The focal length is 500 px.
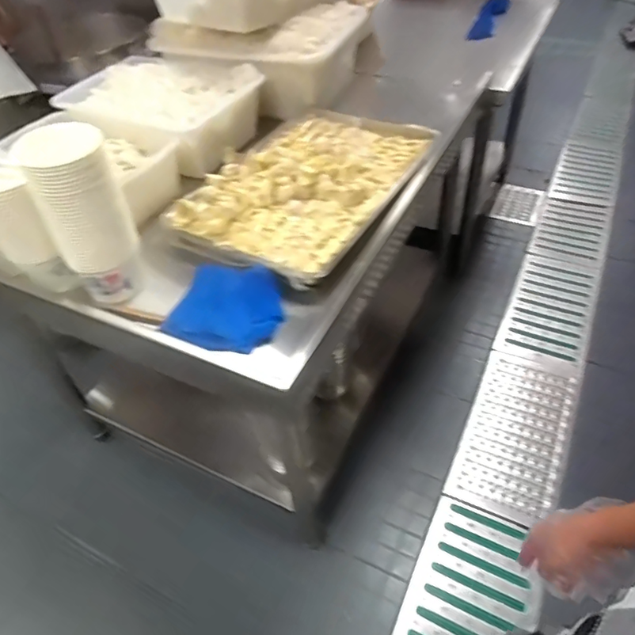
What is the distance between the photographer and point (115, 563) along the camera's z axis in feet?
4.42

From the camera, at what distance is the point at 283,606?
126.2 cm

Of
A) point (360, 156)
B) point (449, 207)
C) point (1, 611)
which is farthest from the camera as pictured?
point (449, 207)

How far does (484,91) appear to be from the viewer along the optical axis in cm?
149.0

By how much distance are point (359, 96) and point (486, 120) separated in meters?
0.42

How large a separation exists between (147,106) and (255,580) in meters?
1.24

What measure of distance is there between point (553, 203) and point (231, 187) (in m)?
1.95

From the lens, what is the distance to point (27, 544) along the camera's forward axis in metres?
1.45

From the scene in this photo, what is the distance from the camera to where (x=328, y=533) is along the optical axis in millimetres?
1382

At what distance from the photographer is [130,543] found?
4.484ft

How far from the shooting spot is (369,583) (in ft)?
4.24

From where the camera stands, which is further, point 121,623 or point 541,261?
point 541,261

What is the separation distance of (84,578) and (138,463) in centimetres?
31.8

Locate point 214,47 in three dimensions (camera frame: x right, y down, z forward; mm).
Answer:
(-249, -651, 1213)

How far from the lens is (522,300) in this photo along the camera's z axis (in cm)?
190.5

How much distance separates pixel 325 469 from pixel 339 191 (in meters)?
0.75

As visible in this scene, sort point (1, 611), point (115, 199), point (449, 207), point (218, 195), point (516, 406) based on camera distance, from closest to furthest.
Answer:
1. point (115, 199)
2. point (516, 406)
3. point (218, 195)
4. point (1, 611)
5. point (449, 207)

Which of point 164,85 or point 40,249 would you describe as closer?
point 40,249

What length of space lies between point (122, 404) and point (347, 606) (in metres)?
0.79

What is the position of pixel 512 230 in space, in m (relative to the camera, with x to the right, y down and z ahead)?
(0.799, -0.355, 2.064)

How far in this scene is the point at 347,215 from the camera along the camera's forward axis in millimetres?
1016

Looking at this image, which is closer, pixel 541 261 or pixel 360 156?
pixel 360 156

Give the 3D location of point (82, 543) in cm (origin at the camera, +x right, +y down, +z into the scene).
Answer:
(-65.7, 63.3, 141.1)
